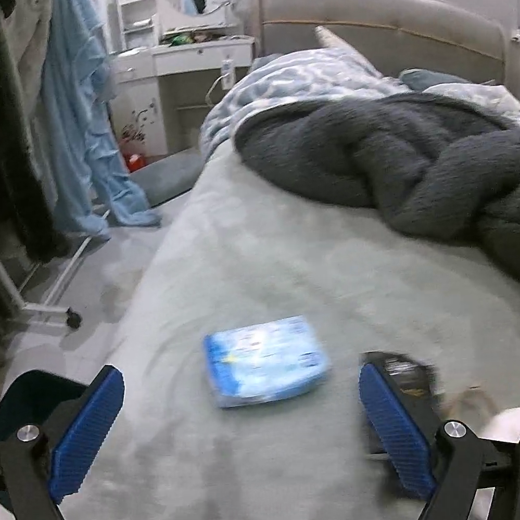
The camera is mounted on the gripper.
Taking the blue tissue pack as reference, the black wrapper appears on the right side in the photo.
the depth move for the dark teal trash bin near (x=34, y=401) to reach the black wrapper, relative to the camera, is closer
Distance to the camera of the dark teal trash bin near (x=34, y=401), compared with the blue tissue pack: farther.
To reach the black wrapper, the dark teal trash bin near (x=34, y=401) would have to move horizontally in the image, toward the right.
